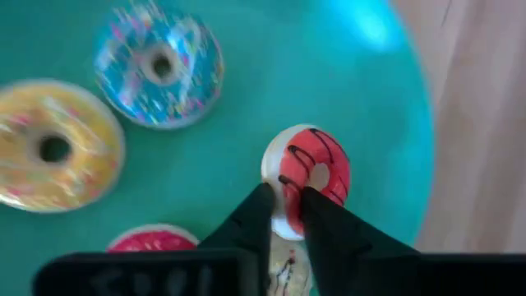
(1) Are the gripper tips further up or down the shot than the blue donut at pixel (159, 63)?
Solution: In the shot, the gripper tips appear further down.
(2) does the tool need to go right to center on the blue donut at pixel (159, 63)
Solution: No
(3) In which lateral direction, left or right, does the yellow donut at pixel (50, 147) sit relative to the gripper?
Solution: Left, that's it.
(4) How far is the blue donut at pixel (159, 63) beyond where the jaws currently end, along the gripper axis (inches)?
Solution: Estimated 1.3 inches.
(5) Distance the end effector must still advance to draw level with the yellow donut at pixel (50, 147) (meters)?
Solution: Estimated 0.010 meters.
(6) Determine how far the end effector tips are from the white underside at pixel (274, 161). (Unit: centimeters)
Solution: About 1.6 centimeters from the white underside at pixel (274, 161).
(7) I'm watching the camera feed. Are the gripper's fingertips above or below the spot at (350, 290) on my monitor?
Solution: In the photo, the gripper's fingertips are above the spot at (350, 290).
